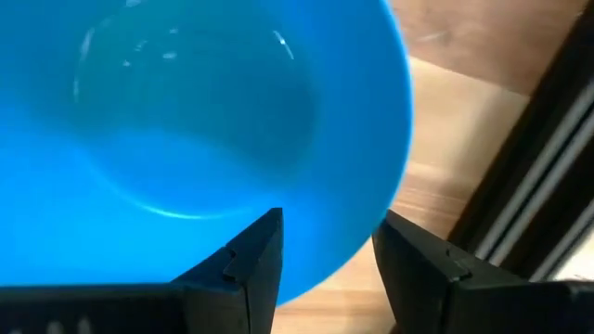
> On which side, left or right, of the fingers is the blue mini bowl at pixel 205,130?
Left, that's it.
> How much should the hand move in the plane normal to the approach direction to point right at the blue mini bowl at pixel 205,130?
It's 0.054 m left and 0.024 m up.
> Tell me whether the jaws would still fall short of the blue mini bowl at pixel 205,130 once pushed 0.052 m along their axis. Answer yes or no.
No.
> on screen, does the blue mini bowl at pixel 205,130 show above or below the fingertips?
The blue mini bowl at pixel 205,130 appears above the fingertips in the picture.
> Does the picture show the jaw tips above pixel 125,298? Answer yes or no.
Yes.
